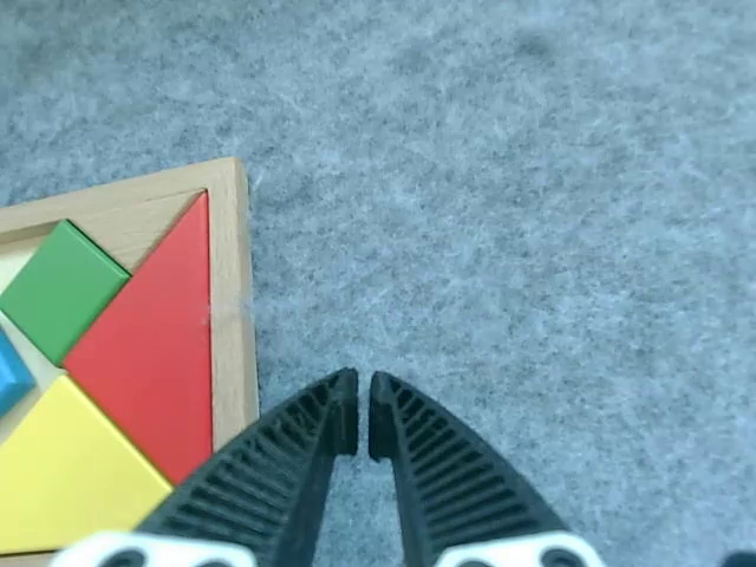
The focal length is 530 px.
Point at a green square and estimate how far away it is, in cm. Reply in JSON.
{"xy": [69, 280], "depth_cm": 17.0}
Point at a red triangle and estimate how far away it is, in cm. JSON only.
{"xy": [139, 360], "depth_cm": 15.9}
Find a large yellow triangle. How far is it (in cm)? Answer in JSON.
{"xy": [75, 478], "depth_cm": 14.9}
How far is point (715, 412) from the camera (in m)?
0.133
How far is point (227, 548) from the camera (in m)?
0.074
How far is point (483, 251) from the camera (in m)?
0.156
